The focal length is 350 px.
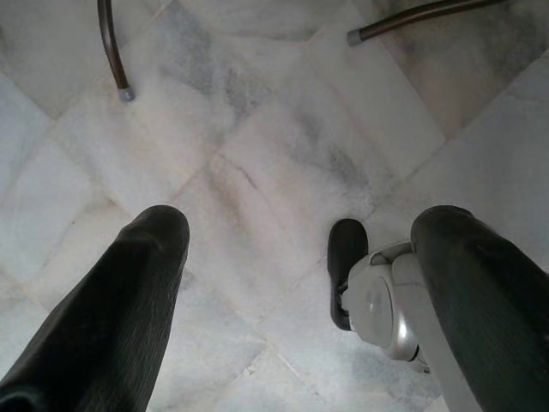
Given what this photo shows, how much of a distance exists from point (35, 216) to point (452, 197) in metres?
0.76

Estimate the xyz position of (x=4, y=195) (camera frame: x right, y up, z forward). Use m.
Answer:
(-0.510, 0.021, 0.651)

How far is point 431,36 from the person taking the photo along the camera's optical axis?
1.993 ft

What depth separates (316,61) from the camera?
2.022 feet

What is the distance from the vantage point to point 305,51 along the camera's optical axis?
61.7 cm

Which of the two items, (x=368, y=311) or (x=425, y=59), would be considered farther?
(x=425, y=59)

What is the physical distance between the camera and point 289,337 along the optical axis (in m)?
0.61

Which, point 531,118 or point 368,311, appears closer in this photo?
point 368,311

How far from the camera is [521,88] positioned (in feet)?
1.98

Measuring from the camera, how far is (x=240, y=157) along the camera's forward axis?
0.62 meters

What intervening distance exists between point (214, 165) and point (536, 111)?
0.57 metres

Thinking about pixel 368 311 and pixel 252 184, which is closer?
pixel 368 311

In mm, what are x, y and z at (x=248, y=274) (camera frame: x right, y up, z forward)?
(-49, -121, 620)

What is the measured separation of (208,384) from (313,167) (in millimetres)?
431

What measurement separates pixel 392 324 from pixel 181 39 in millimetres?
594

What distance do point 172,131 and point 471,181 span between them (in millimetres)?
535

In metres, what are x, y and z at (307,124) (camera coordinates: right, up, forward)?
(0.056, 0.146, 0.617)

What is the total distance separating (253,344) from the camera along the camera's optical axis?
618 mm

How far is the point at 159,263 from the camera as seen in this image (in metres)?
0.08

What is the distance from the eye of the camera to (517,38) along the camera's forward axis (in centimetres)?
60.5

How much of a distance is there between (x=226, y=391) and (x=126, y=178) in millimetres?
425
